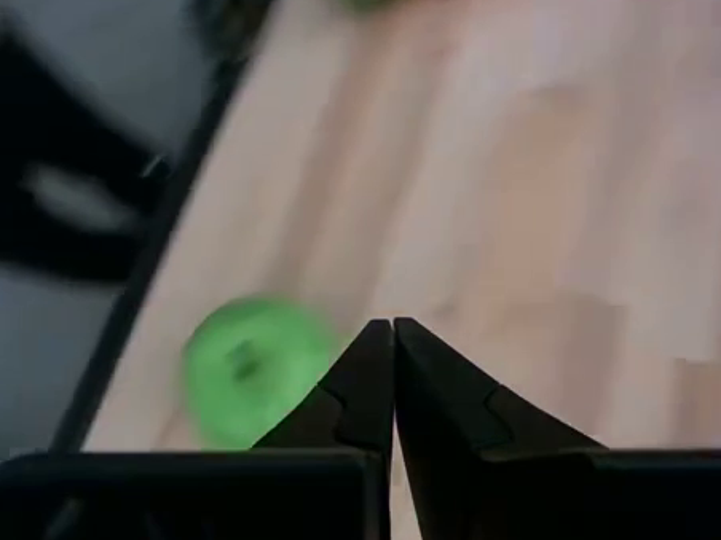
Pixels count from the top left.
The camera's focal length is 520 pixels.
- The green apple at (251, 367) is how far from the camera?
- Approx. 23.1 cm.
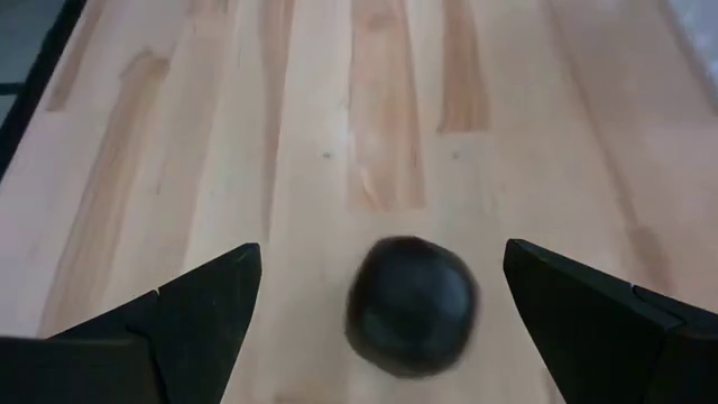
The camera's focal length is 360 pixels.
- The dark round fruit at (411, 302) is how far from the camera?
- Approx. 13.7 cm.
